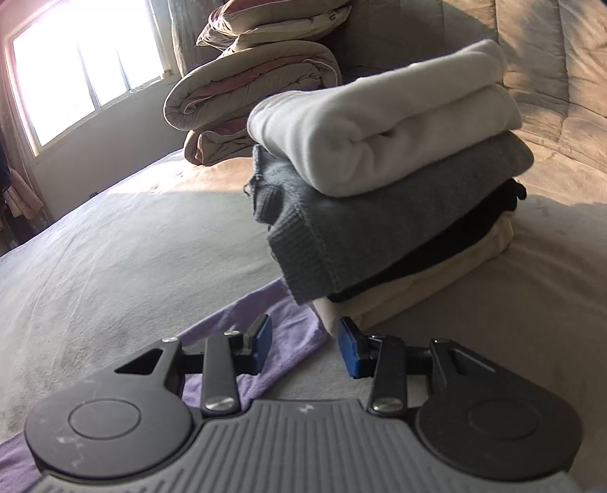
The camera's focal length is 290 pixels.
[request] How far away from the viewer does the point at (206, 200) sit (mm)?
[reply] 497 millimetres.
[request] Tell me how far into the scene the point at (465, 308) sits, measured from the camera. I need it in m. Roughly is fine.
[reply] 0.19 metres.
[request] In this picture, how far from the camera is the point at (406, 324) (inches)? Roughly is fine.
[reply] 8 inches.
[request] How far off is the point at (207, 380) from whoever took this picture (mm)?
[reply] 66 millimetres.
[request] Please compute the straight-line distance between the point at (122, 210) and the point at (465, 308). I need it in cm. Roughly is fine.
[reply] 77 centimetres.
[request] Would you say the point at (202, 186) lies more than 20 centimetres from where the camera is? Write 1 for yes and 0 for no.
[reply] 1
